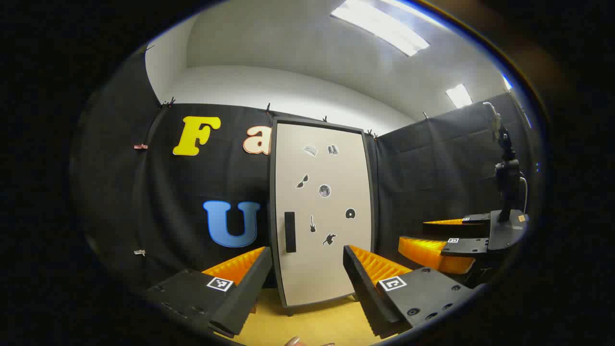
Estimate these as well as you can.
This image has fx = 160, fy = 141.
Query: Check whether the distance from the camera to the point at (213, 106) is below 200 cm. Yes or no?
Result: yes
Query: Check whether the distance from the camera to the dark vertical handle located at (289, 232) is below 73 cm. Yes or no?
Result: yes
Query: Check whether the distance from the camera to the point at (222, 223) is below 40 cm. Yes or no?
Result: no
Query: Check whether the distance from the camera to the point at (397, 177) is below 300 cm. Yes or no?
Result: yes
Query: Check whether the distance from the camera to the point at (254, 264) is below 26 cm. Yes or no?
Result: yes
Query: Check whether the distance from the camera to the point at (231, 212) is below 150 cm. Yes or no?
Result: yes
